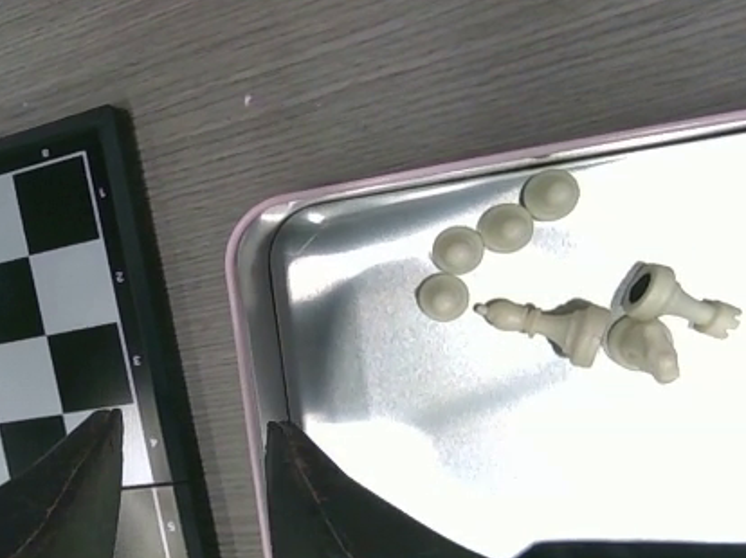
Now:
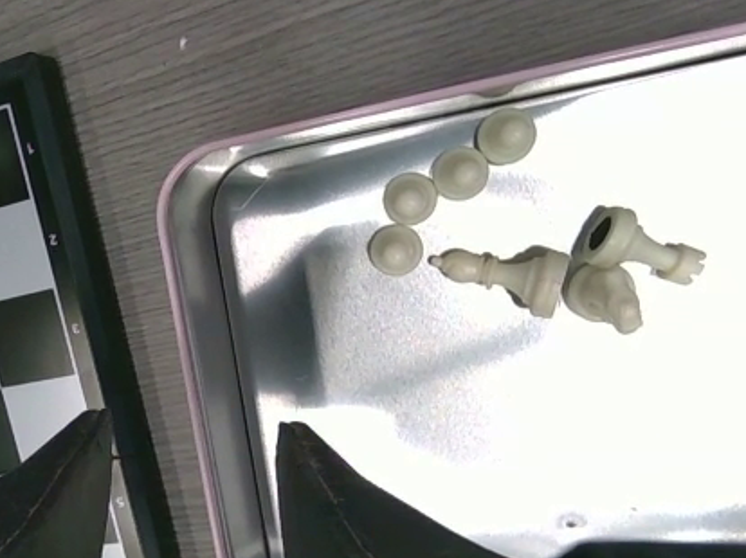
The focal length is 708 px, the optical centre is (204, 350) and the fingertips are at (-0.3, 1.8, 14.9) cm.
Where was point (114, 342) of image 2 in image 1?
[172, 374]
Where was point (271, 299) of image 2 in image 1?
[322, 338]
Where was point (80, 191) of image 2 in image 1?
[145, 233]
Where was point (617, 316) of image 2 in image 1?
[655, 367]
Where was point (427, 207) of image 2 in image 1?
[474, 259]
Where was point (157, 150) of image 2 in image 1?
[219, 197]
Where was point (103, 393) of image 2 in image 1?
[160, 422]
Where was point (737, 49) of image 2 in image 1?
out of view
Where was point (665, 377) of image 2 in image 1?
[703, 426]
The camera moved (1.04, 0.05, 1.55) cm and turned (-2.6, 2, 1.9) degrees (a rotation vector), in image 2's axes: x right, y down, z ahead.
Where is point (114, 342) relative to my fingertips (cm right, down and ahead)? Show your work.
Same point in image 1: (172, 374)
Lens distortion: small
With the camera's turn undone = (172, 374) rotated by (2.6, -2, -1.9) degrees = (147, 343)
Shift in x = 147 - 114 = 33 px
Pixels from centre = 147 - 204 = -57 px
Depth = (focal length * move right - pixels from centre * move ahead) / shift = (708 * 1.04 - (-57) * 1.55) / 33 = (736.32 - (-88.35)) / 33 = 824.67 / 33 = 25.0 cm
Right of the camera = (x - centre x) * depth / focal length = (114 - 204) * 25.0 / 708 = -3.2 cm
Down from the camera = (y - centre y) * depth / focal length = (342 - 350) * 25.0 / 708 = -0.3 cm
Offset = (right, down, depth) - fingertips = (-3.2, -0.3, 25.0) - (-0.3, 1.8, 14.9) = (-2.9, -2.1, 10.1) cm
Would the fingertips close on that exact spot? no
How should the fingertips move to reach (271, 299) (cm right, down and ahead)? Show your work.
Same point in image 1: (322, 338)
Lens distortion: small
With the camera's turn undone = (322, 338) rotated by (2.6, -2, -1.9) degrees = (296, 302)
Shift in x = 296 - 271 = 25 px
Pixels from centre = 296 - 204 = 92 px
Depth = (focal length * move right - pixels from centre * move ahead) / shift = (708 * 1.04 - 92 * 1.55) / 25 = (736.32 - 142.6) / 25 = 593.72 / 25 = 23.7 cm
Right of the camera = (x - centre x) * depth / focal length = (271 - 204) * 23.7 / 708 = 2.2 cm
Down from the camera = (y - centre y) * depth / focal length = (299 - 350) * 23.7 / 708 = -1.7 cm
Offset = (right, down, depth) - fingertips = (2.2, -1.7, 23.7) - (-0.3, 1.8, 14.9) = (2.5, -3.5, 8.8) cm
Would the fingertips close on that exact spot? no
